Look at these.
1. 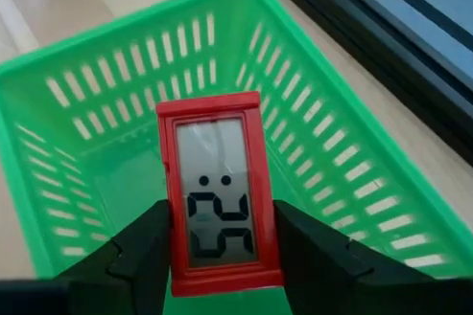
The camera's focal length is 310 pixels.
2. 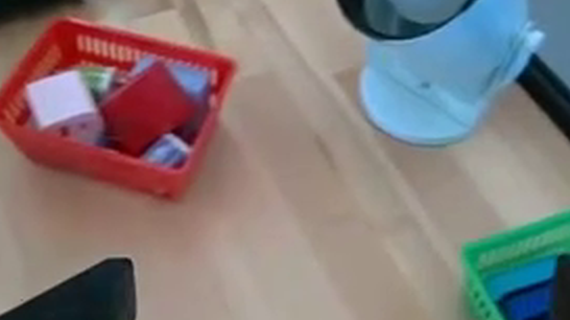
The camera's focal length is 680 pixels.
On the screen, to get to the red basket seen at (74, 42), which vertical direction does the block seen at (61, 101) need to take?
Up
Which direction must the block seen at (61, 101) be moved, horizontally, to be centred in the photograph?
Right
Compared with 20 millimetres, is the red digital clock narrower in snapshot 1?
No
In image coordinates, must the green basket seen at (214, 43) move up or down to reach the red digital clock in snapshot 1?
Down
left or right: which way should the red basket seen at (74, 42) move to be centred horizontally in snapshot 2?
Right
